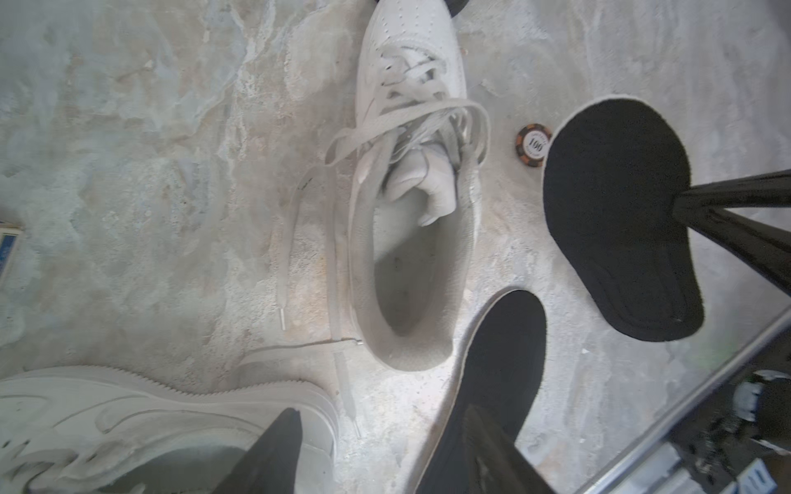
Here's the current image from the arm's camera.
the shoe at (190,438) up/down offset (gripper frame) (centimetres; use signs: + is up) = -7
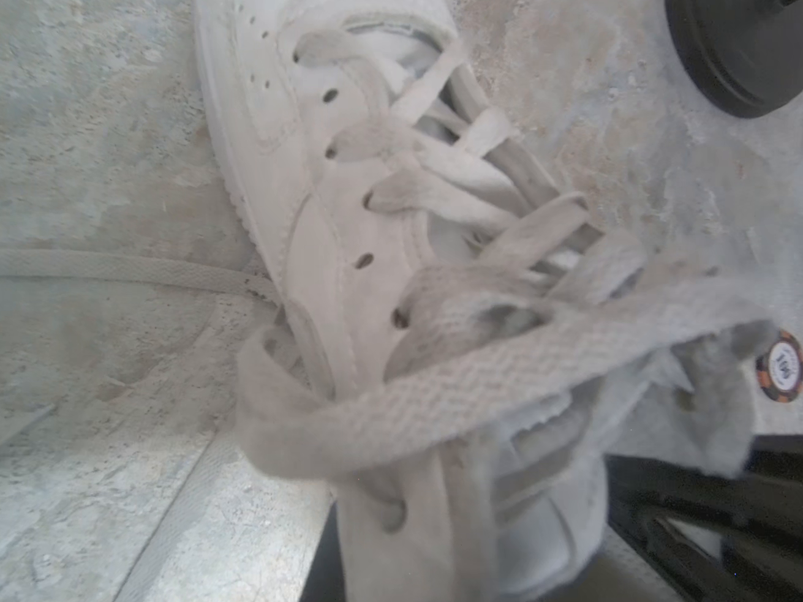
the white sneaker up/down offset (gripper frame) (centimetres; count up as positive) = 8
